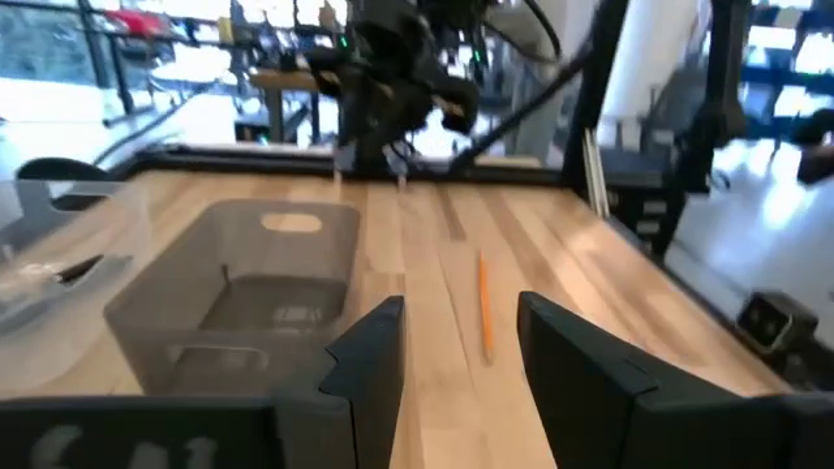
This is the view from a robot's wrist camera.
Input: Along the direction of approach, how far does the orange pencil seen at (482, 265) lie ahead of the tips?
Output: 36.1 centimeters
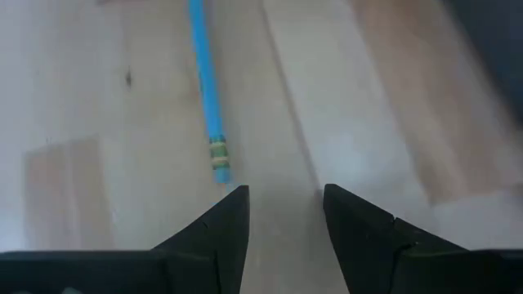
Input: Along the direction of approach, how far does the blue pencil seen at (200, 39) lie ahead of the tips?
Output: 5.5 centimeters
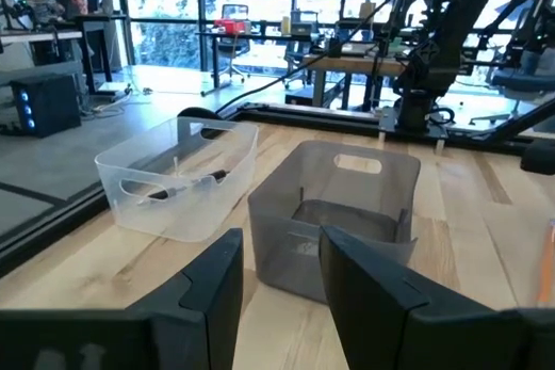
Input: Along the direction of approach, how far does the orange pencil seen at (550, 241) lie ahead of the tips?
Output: 24.6 centimeters
